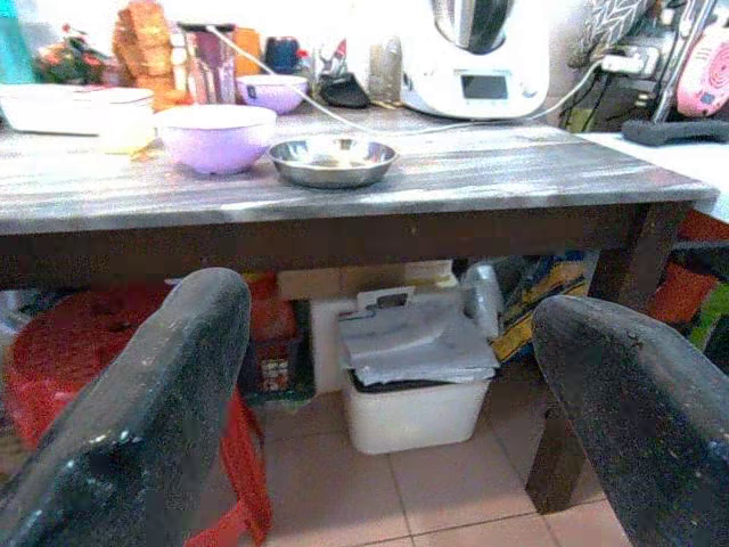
How much distance separates the camera from the point at <191, 309>? No need to be exact. Answer in a sentence.
It's roughly 79mm from the lens.
Estimate the distance from the camera to the point at <332, 316>. No need to be exact. Answer in a sentence.
I'd say 1109mm.
Which is farther away in this picture, the point at <638, 300> or the point at <67, 169>? Tell me briefly.
The point at <638, 300>.
